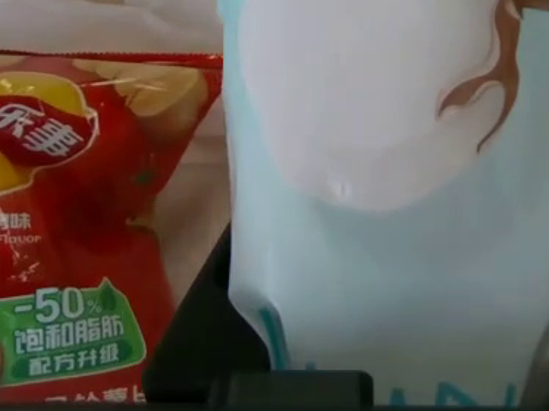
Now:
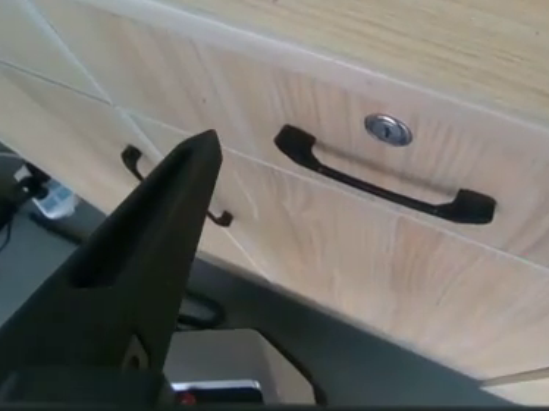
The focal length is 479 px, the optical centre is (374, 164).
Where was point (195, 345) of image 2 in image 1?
out of view
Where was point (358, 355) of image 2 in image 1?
out of view
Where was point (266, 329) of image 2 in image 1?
out of view
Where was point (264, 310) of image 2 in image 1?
out of view
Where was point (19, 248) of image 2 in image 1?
out of view
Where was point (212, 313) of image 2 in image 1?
out of view
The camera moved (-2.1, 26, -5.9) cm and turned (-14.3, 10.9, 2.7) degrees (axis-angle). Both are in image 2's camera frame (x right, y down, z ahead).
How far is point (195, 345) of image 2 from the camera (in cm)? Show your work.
In image 1: out of view, so can't triangulate
Estimated depth ≈ 98.3 cm
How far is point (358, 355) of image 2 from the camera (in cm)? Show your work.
In image 1: out of view, so can't triangulate
Estimated depth ≈ 99.1 cm
